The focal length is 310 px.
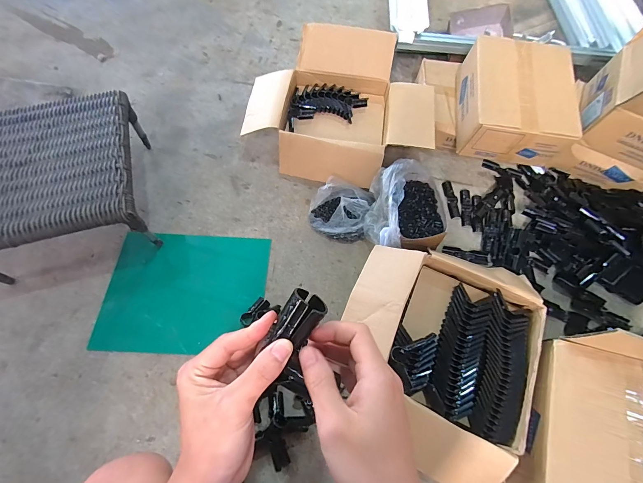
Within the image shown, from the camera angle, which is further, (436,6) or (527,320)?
(436,6)

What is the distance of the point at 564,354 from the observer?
0.629 meters

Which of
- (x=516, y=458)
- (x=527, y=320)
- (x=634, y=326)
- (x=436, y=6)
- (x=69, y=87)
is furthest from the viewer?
(x=436, y=6)

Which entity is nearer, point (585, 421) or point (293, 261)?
point (585, 421)

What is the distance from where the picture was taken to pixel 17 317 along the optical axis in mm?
760

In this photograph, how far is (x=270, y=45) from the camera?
1255 millimetres

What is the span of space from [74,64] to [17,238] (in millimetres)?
856

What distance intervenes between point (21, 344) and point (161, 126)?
0.732 meters

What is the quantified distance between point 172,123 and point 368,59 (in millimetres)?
685

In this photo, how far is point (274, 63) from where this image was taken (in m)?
1.216

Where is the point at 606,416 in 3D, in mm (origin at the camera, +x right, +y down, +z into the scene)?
(517, 316, 565)

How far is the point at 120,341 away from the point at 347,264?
59.2 centimetres

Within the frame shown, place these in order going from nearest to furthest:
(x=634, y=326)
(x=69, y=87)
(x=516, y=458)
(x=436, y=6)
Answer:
(x=516, y=458), (x=634, y=326), (x=69, y=87), (x=436, y=6)

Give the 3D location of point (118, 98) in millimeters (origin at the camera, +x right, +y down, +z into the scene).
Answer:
(-540, -380, 827)

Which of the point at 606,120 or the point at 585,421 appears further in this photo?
the point at 606,120

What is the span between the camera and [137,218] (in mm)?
721

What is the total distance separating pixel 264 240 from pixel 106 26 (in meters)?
1.182

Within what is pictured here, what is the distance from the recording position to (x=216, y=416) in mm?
236

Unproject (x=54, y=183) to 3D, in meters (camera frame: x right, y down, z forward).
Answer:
(-0.608, -0.132, 0.707)

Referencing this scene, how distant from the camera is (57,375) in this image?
2.346 ft

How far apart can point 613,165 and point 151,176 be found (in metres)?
1.387

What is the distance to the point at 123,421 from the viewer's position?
2.237ft

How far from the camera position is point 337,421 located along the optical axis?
0.225 metres
